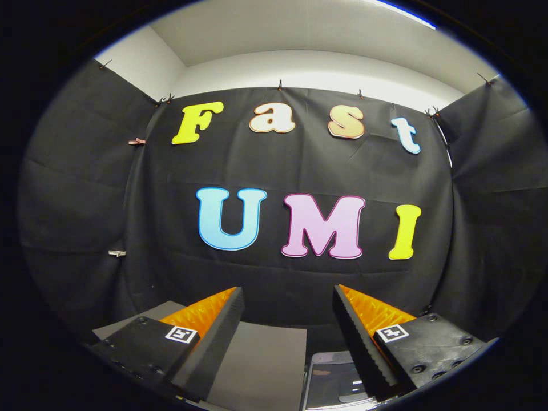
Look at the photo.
1. i need the depth for pixel (177, 286)
Measure in millimeters. No need to be exact. Digits only.
780
2. the depth at the black cloth wall at (291, 171), in millimeters? No need to be exact. Digits only.
814
3. What is the true 3D distance from the black cloth wall at (291, 171) to pixel (177, 286), in millimeters? No need to be exact. Digits only.
866
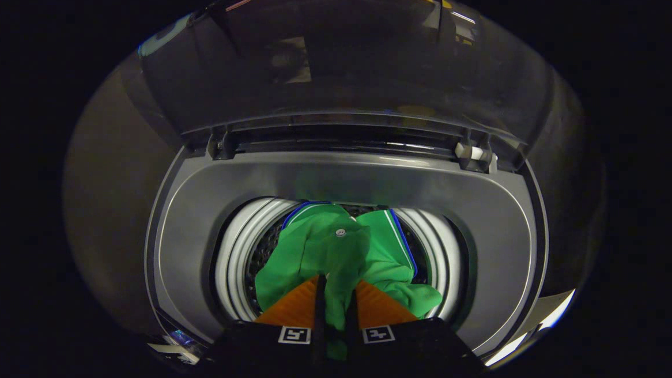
4. i need the depth for pixel (248, 328)
Measure in millimeters. No need to be exact. Digits only.
53
5. the depth at pixel (267, 322), in millimeters? No need to be exact. Digits only.
63
6. What is the true 3D distance from pixel (267, 322) to pixel (248, 328), in millimeters? No need to be exact. Digits only.
12
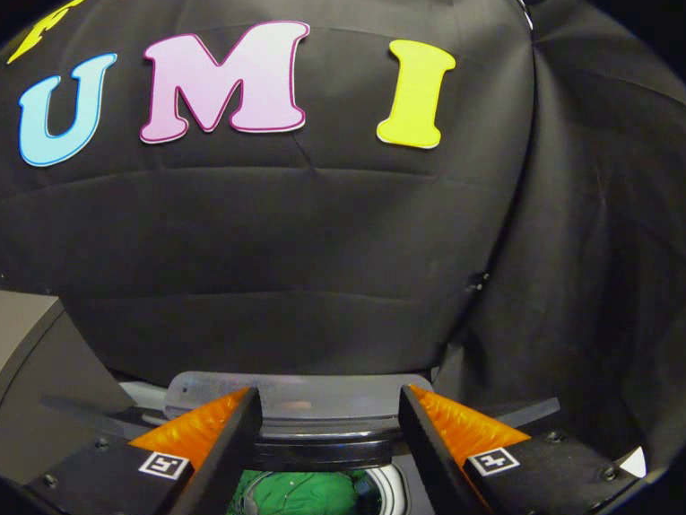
7. i need the depth for the black booth wall at (289, 253)
Measure in millimeters. No need to be exact. Digits only.
667
8. the depth at pixel (388, 91), in millimeters? No need to be exact. Digits only.
526
9. What is the true 3D distance from pixel (564, 237) to the black booth wall at (289, 253), in millimeters? No need to be exact. Digits only.
683
